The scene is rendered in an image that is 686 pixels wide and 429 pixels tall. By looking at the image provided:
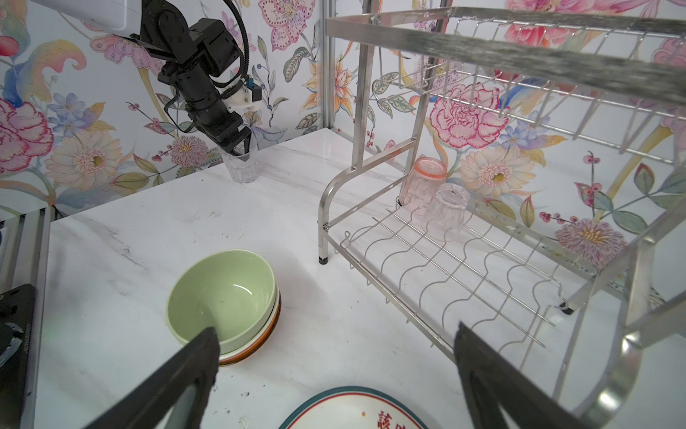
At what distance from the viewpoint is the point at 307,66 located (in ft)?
2.41

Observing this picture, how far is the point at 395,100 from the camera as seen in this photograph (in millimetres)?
644

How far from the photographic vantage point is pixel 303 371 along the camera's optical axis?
0.997 feet

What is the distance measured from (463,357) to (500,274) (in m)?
0.41

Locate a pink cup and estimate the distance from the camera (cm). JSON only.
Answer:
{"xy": [422, 186], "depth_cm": 41.2}

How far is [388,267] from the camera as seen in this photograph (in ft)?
1.37

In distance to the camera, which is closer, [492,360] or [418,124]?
[492,360]

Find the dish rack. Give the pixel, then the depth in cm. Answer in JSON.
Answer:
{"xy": [445, 260], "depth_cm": 43.3}

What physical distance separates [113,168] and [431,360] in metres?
0.73

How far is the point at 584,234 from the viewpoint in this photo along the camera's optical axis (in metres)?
0.44

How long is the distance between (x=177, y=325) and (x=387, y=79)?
2.145 feet

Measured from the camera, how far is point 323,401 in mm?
259

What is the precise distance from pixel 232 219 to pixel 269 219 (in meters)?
0.08

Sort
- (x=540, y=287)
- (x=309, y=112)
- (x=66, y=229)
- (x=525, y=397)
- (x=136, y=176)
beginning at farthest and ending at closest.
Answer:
(x=309, y=112), (x=136, y=176), (x=66, y=229), (x=540, y=287), (x=525, y=397)

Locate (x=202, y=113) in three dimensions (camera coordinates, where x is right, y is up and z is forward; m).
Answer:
(-0.240, 0.153, 0.438)

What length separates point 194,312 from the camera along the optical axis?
0.28m

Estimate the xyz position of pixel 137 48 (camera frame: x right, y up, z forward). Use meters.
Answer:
(-0.399, 0.294, 0.486)

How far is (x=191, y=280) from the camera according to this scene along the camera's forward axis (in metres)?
0.29

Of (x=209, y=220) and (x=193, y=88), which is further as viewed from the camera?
(x=209, y=220)
